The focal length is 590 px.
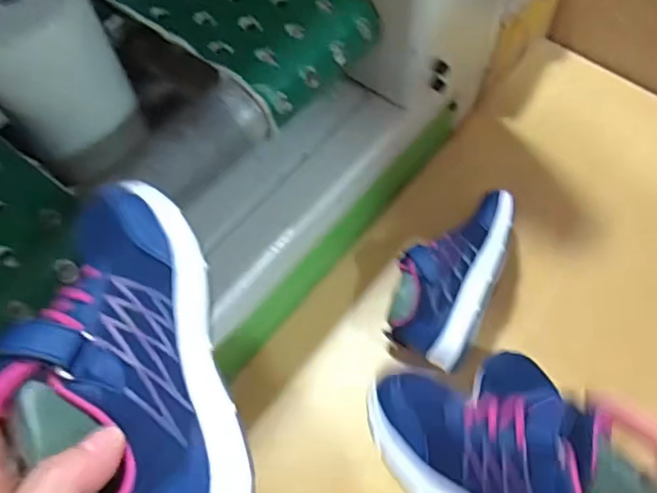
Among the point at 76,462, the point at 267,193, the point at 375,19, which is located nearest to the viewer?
the point at 76,462

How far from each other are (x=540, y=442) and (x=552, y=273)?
349mm

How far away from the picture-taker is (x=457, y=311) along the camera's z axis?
53.6cm

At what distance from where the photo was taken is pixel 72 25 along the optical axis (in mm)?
437

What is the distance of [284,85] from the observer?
18.08 inches

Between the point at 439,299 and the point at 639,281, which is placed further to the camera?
the point at 639,281

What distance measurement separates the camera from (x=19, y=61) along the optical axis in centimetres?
42.1

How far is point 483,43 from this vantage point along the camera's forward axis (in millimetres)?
632

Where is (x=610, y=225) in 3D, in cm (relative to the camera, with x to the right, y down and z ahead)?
(31.1, -2.3, 63.2)

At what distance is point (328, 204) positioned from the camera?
53.3 centimetres

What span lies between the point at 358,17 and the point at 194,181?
191 mm

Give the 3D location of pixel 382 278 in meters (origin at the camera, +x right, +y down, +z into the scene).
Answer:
(0.057, 0.033, 0.614)

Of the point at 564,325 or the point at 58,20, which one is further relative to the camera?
the point at 564,325

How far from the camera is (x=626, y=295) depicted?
606mm

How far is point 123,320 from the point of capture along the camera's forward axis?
0.951 ft

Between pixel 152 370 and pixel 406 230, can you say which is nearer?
pixel 152 370

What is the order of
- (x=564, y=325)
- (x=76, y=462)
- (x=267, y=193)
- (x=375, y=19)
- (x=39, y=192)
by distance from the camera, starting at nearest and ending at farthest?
(x=76, y=462)
(x=39, y=192)
(x=375, y=19)
(x=267, y=193)
(x=564, y=325)

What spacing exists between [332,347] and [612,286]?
302mm

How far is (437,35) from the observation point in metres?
0.515

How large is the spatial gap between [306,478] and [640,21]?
0.623 metres

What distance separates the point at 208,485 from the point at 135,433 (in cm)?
3.9

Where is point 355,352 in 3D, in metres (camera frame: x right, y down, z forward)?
(0.027, 0.103, 0.581)

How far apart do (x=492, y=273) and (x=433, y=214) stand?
13.7cm
